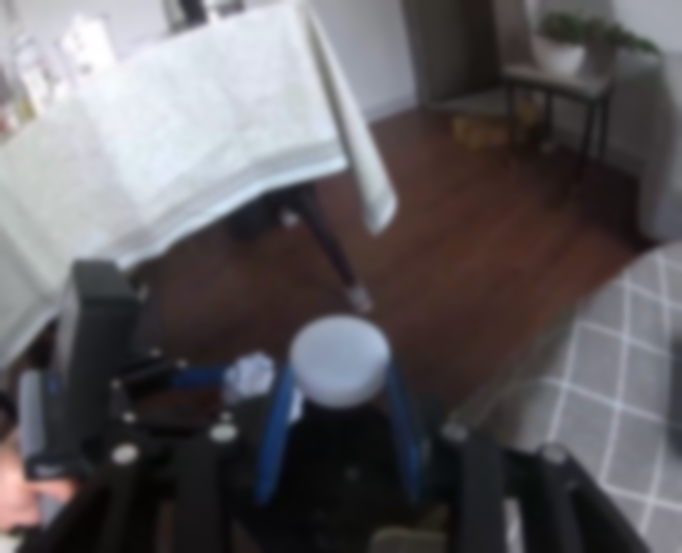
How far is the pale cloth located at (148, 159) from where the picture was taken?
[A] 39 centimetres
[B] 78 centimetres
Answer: [A]
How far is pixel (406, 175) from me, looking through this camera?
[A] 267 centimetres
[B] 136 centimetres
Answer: [B]
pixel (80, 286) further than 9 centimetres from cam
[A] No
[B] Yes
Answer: [B]
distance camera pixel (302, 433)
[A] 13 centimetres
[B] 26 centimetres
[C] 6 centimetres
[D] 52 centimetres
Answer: [D]
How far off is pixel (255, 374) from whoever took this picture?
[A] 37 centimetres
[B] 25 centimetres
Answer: [B]
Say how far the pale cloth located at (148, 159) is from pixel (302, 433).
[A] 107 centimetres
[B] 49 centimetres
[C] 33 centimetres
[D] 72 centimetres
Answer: [B]
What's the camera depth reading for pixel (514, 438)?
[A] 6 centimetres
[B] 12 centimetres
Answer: [B]
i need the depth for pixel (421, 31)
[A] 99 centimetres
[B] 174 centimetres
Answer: [B]
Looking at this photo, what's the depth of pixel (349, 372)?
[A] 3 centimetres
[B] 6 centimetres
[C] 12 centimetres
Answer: [C]
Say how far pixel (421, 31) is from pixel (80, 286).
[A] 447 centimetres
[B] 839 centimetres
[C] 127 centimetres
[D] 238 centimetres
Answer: [D]
